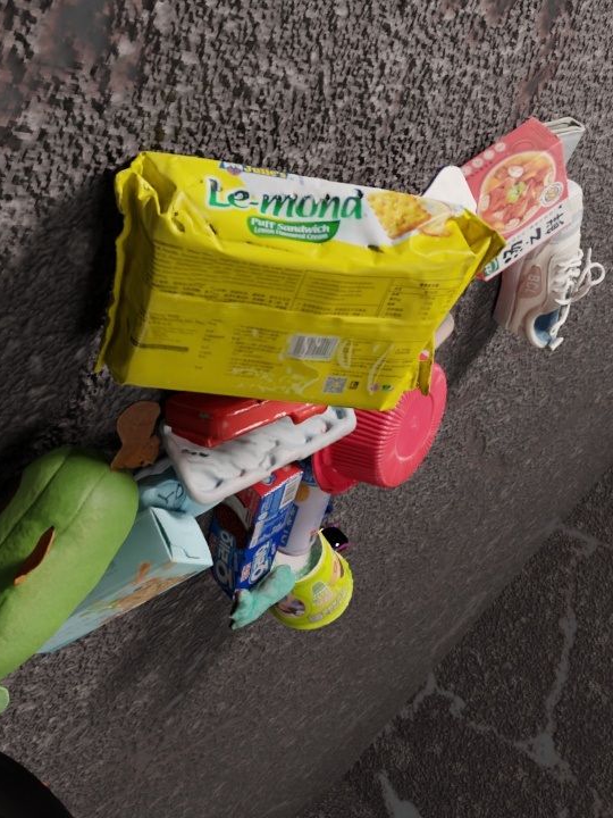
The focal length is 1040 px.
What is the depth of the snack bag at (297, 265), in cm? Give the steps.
Edge pixels: (115, 200), (503, 247)
Actual span: about 25.1 cm
Apparent span = sqrt((503 - 115)^2 + (247 - 200)^2) = 391 px
Depth = focal length * actual span / apparent span = 1040 * 25.1 / 391 = 66.8 cm
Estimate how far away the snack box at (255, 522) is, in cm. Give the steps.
Edge pixels: (295, 463), (228, 596)
Actual span: about 15.3 cm
Apparent span = sqrt((295 - 228)^2 + (596 - 463)^2) = 149 px
Depth = focal length * actual span / apparent span = 1040 * 15.3 / 149 = 106.8 cm
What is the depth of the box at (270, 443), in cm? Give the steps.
Edge pixels: (163, 408), (356, 424)
Actual span: about 16.4 cm
Apparent span = sqrt((356 - 163)^2 + (424 - 408)^2) = 194 px
Depth = focal length * actual span / apparent span = 1040 * 16.4 / 194 = 87.9 cm
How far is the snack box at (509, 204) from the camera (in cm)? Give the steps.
Edge pixels: (450, 204), (573, 120)
Actual span: about 13.4 cm
Apparent span = sqrt((573 - 450)^2 + (204 - 120)^2) = 149 px
Depth = focal length * actual span / apparent span = 1040 * 13.4 / 149 = 93.5 cm
